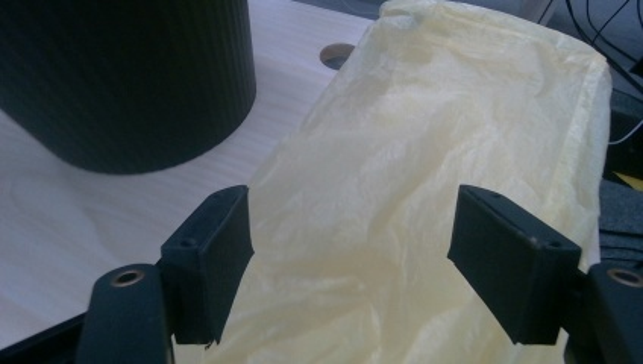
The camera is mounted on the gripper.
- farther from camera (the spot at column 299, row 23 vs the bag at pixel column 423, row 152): the spot at column 299, row 23
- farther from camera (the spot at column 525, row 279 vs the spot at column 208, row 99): the spot at column 208, row 99
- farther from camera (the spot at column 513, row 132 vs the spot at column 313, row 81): the spot at column 313, row 81
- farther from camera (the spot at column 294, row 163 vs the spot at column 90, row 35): the spot at column 294, row 163
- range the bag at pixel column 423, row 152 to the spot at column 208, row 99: 18 centimeters
